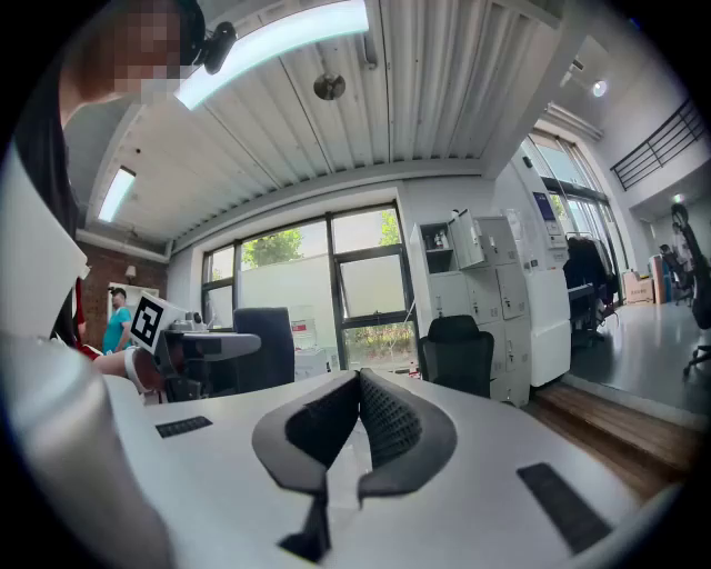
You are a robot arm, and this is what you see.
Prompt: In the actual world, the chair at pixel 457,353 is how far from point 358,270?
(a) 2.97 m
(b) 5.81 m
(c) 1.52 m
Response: c

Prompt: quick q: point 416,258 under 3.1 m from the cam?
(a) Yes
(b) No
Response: a

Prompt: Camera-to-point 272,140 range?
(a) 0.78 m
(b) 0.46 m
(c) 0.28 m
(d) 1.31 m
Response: d

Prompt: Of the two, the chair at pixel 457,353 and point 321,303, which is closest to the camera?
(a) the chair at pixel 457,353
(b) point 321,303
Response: a

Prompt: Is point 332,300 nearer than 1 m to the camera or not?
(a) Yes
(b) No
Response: b

